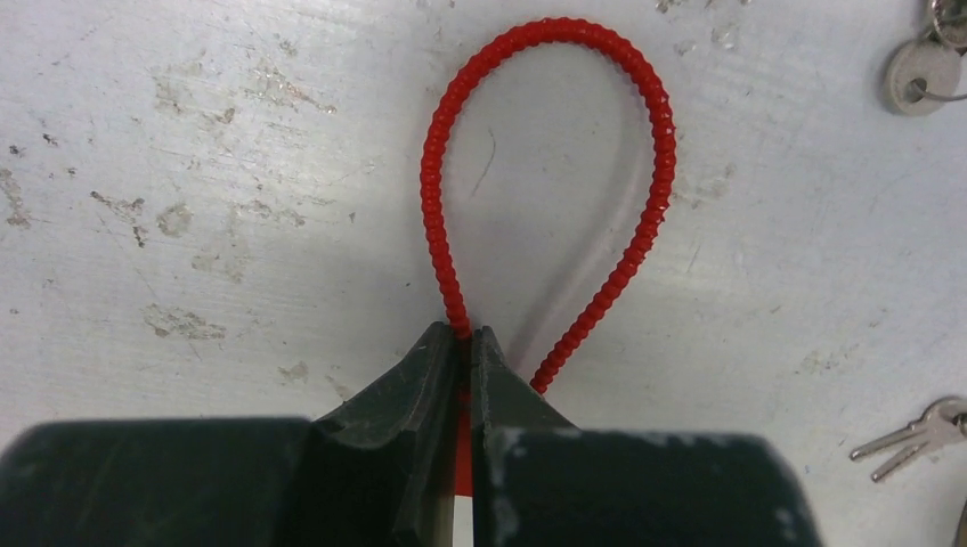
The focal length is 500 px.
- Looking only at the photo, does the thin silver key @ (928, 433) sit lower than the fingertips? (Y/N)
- Y
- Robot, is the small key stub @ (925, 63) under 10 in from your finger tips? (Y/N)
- Y
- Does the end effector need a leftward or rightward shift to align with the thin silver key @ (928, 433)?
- right
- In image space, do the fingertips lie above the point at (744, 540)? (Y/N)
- Y
